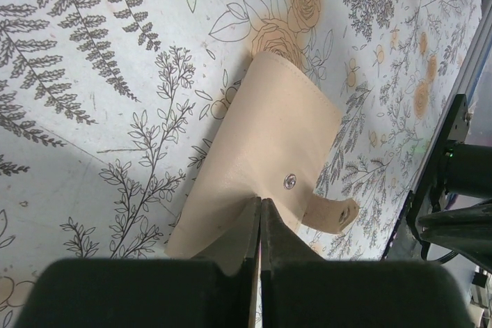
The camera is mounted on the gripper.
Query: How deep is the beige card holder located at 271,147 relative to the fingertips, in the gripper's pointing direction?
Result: ~0.8 inches
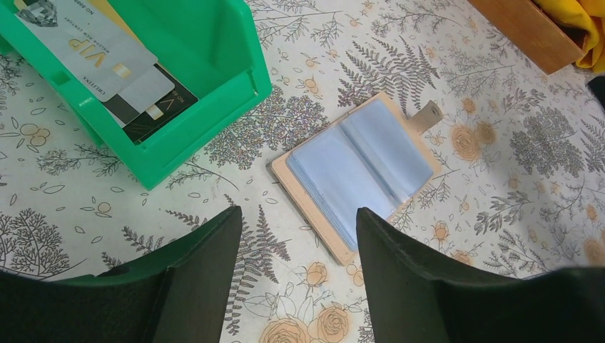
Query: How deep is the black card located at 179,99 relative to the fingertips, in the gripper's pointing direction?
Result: ~4.5 inches
